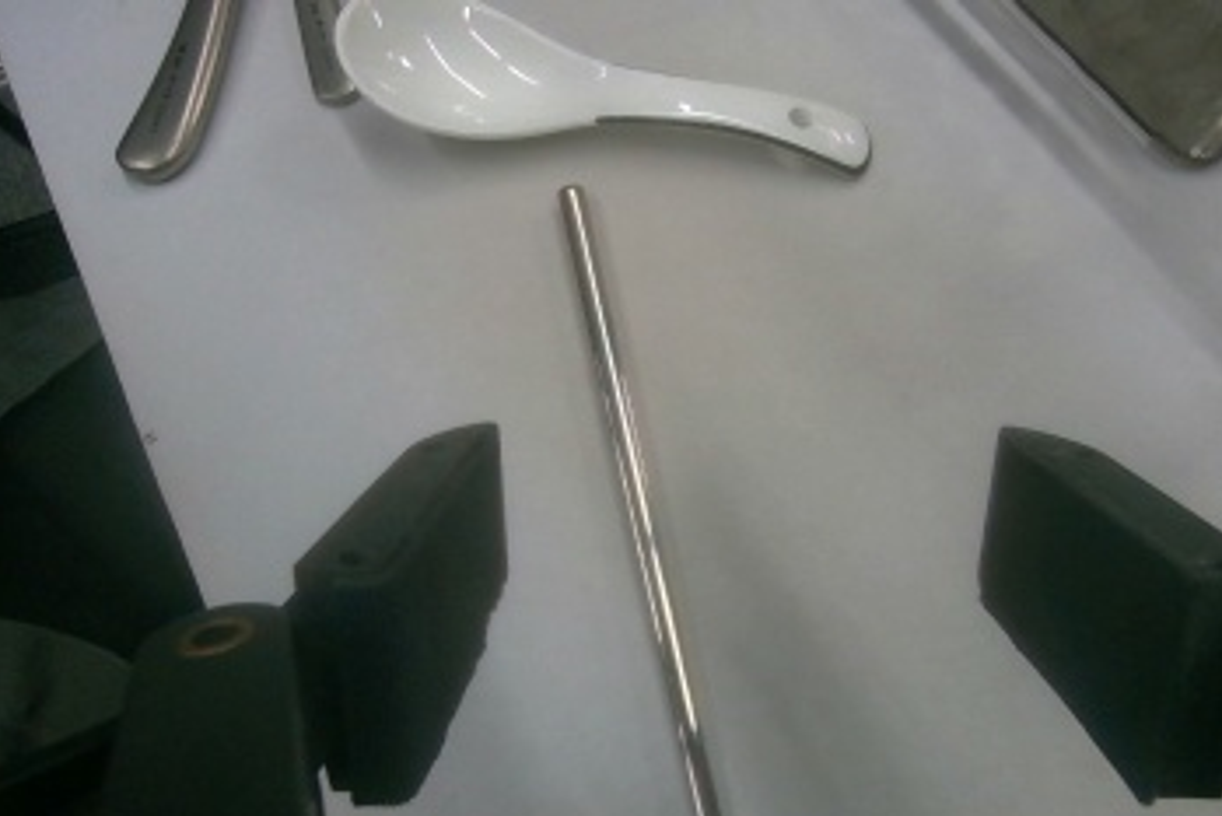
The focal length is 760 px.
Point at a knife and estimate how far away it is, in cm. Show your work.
Position in the image: (166, 127)
Edge pixels: (157, 74), (210, 100)
Size in pixels = √((210 - 157)² + (100 - 74)²) = 59 px
Physical size ≈ 1.6 cm
Distance from the camera = focal length · physical size / size in pixels = 760 · 1.6 / 59 = 20.6 cm
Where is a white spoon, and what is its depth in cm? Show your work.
Position in the image: (460, 71)
Edge pixels: (341, 59), (785, 95)
Size in pixels = √((785 - 341)² + (95 - 59)²) = 445 px
Physical size ≈ 11.0 cm
Distance from the camera = focal length · physical size / size in pixels = 760 · 11.0 / 445 = 18.8 cm
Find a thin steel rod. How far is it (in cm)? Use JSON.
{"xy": [568, 197], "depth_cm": 19.3}
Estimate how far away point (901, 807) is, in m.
0.15
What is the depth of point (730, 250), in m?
0.19
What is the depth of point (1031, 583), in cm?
9.0
